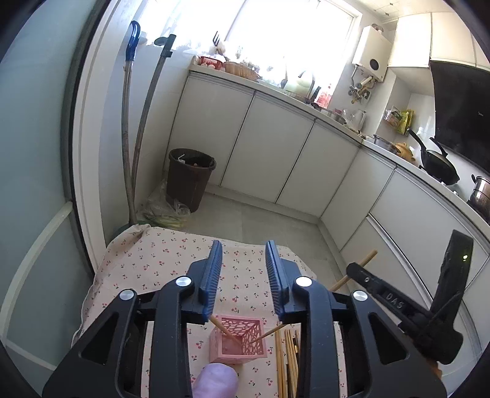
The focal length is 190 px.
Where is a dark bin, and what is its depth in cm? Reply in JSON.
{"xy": [187, 180], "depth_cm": 89.1}
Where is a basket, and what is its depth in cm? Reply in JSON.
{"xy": [233, 68], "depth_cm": 94.2}
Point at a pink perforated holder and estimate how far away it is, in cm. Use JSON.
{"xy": [227, 351], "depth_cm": 27.4}
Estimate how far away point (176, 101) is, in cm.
89.9
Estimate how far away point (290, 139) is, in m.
1.083
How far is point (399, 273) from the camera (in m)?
0.597
